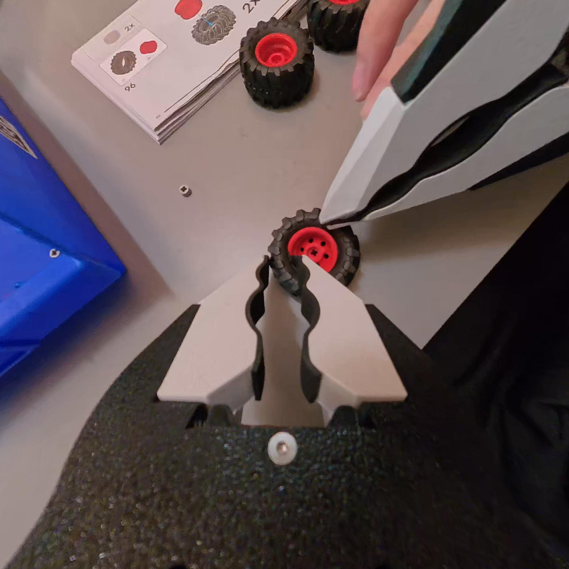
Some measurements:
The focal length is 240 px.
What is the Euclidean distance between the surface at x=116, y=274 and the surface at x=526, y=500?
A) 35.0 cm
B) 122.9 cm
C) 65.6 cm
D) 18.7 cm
A
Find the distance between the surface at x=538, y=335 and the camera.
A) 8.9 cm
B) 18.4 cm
B
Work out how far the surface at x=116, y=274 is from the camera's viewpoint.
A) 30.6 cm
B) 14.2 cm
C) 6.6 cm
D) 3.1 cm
B
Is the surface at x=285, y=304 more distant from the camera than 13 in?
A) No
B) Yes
A
